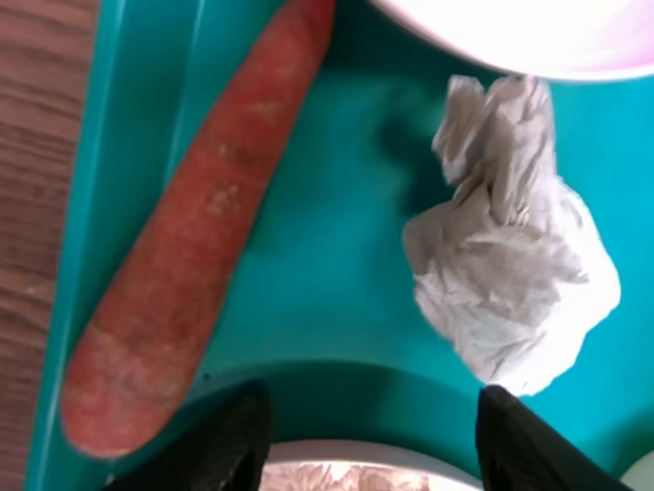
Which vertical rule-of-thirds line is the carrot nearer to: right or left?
Left
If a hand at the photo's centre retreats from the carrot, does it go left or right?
Right
